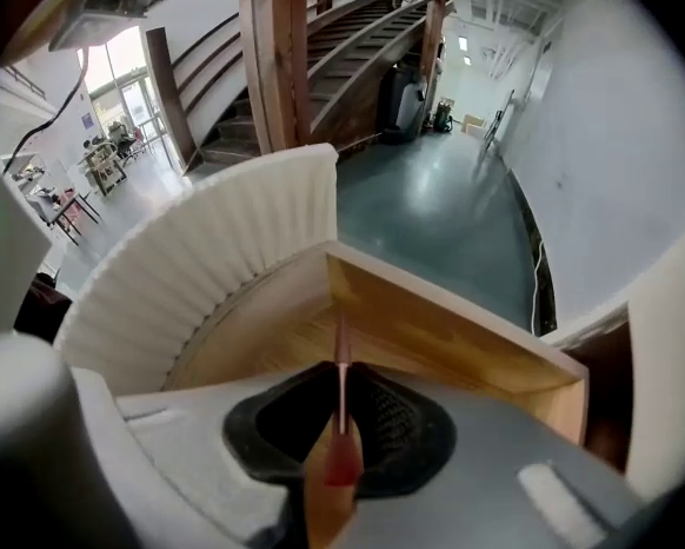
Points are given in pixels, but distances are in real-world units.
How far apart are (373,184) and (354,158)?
0.432 meters

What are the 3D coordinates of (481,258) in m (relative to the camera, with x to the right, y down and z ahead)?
(0.739, -0.084, 0.799)

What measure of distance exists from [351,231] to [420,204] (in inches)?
20.41

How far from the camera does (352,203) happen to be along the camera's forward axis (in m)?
0.964

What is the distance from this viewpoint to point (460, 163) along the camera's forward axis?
1564 millimetres

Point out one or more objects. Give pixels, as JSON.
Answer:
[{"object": "thin reddish makeup stick", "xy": [341, 379]}, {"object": "open wooden drawer", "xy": [437, 329]}, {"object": "wooden staircase", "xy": [283, 68]}]

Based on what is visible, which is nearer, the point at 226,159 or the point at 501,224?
the point at 501,224

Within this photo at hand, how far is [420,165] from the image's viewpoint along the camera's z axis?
135.0 centimetres

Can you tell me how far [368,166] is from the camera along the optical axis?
1.232 meters

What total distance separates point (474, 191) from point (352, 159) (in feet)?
3.469

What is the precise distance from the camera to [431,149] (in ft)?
5.551

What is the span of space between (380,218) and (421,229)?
0.228 meters

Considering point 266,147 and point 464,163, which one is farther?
point 464,163

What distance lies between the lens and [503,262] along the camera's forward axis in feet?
2.615

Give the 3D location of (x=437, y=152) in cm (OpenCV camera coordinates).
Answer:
(107.9, -138.6, 164.6)

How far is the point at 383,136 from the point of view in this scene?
58.86 inches

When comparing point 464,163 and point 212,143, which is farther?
point 464,163

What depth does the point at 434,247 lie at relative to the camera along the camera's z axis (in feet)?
2.677
